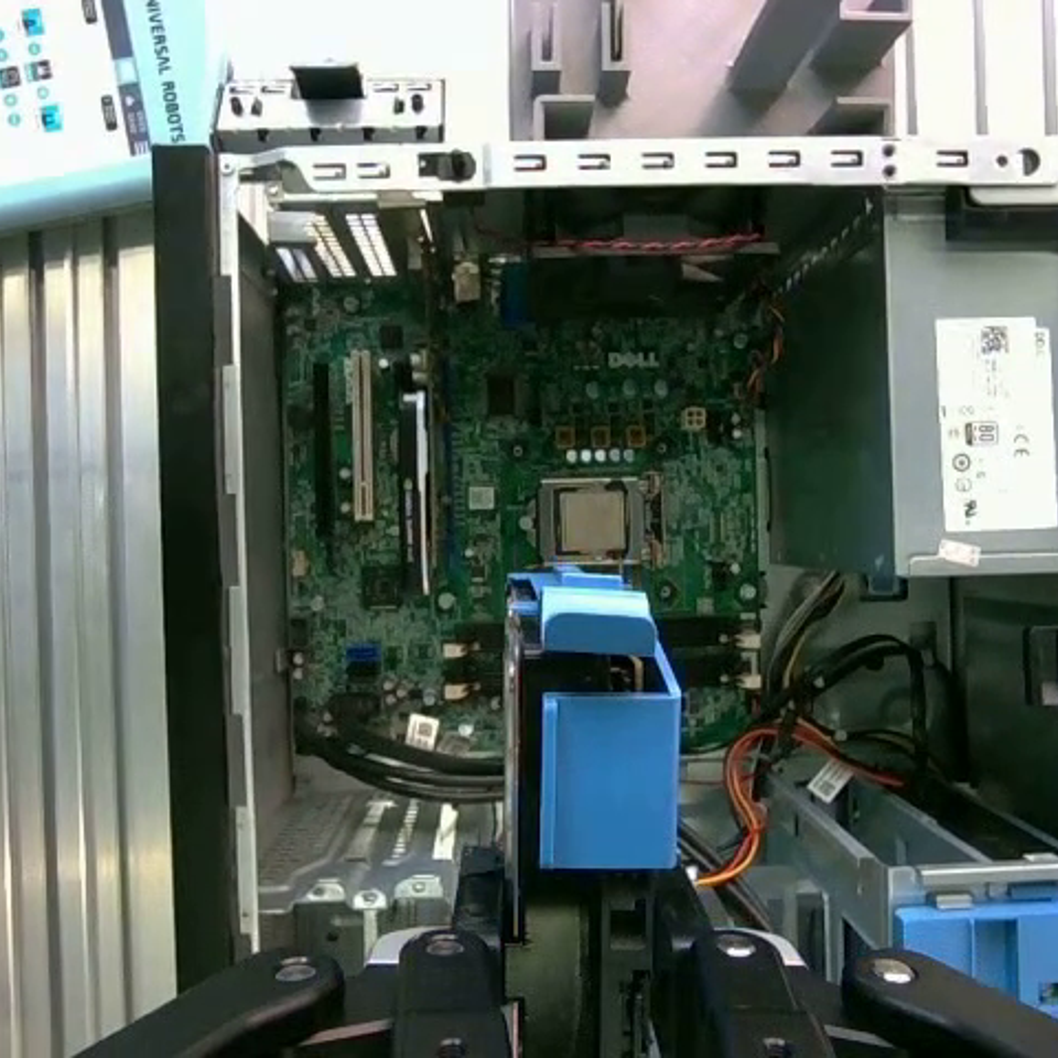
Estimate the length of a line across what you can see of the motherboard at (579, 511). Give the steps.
Actual span ≈ 24.4 cm
Endpoints: (288, 518), (759, 508)
Span in the image = sqrt((759 - 288)^2 + (518 - 508)^2) = 471 px
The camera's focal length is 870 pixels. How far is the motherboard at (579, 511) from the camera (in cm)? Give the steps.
Depth = focal length * actual span / span in the image = 870 * 24.4 / 471 = 45.1 cm
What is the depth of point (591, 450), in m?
0.45
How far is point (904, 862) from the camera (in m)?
0.39
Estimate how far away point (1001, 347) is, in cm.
31.6
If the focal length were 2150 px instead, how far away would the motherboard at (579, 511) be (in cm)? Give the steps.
Depth = focal length * actual span / span in the image = 2150 * 24.4 / 471 = 111.4 cm
